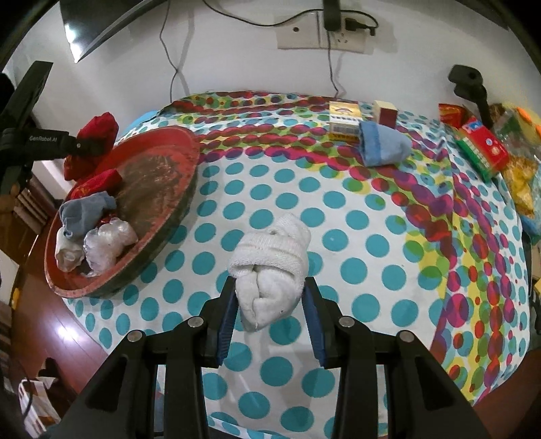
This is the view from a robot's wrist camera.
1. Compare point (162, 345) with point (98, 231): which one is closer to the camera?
point (162, 345)
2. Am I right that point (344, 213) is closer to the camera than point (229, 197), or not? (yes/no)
Yes
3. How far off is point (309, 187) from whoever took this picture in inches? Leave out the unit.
8.9
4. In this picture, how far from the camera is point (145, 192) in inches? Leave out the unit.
10.5
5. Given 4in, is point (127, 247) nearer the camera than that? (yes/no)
No
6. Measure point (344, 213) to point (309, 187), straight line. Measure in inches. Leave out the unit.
2.0
